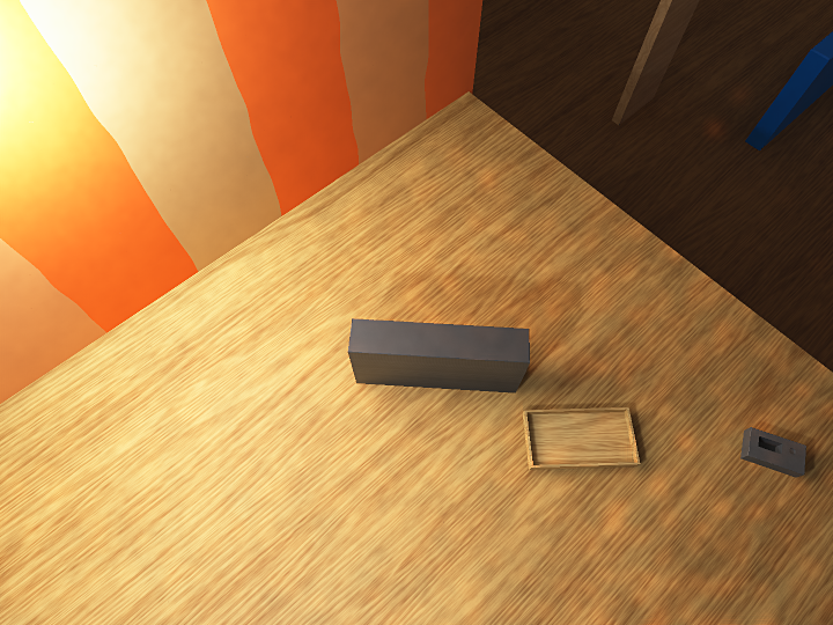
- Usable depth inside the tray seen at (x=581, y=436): 0.5 inches
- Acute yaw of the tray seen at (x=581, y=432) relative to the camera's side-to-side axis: 2 degrees
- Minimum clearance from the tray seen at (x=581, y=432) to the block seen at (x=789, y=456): 6.0 inches
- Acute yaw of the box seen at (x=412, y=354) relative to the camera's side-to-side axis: 4 degrees
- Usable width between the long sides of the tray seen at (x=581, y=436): 3.0 inches
